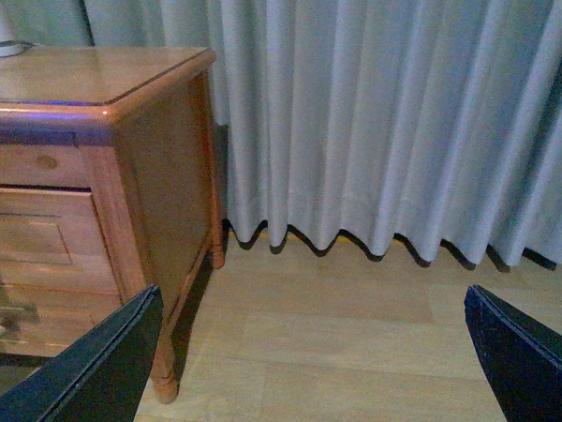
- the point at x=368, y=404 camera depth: 63.2 centimetres
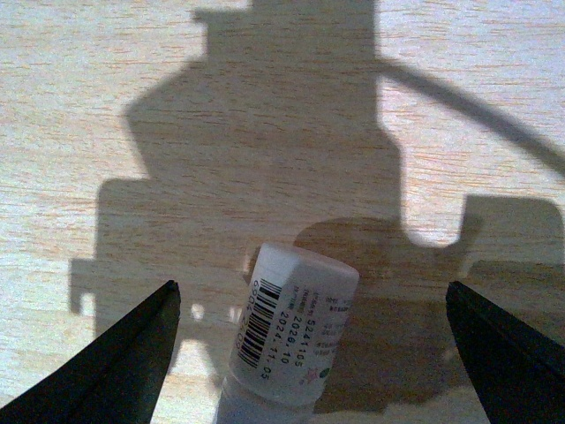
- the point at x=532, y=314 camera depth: 10.8 centimetres
